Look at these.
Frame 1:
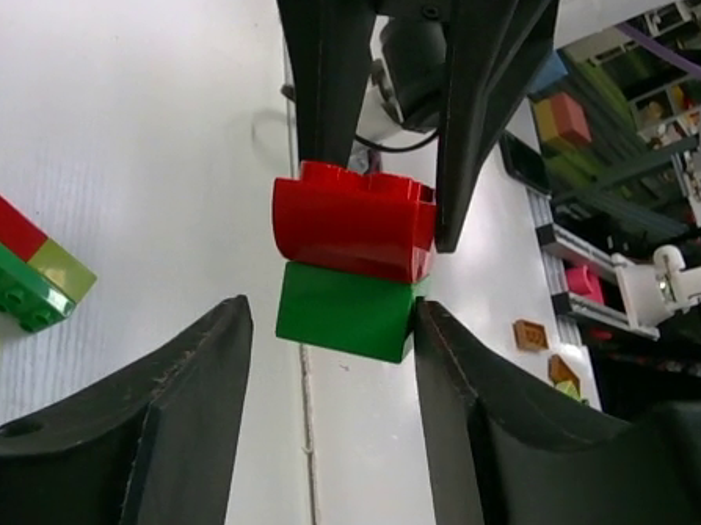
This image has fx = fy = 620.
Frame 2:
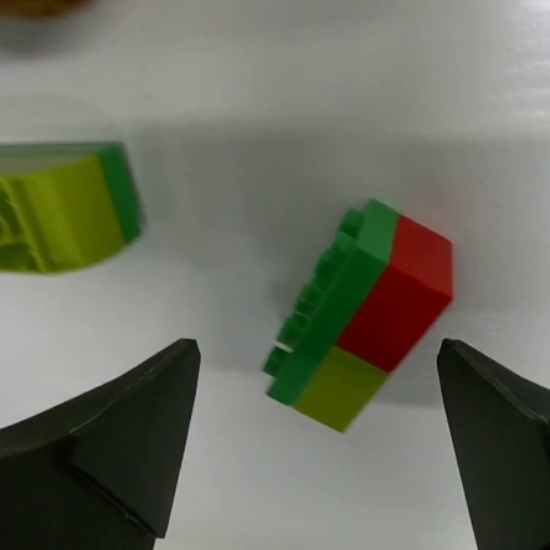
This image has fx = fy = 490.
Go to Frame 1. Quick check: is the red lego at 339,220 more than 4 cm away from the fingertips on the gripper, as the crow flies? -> No
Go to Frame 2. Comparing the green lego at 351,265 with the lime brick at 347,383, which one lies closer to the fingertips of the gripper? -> lime brick
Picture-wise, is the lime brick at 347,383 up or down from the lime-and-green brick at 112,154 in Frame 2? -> down
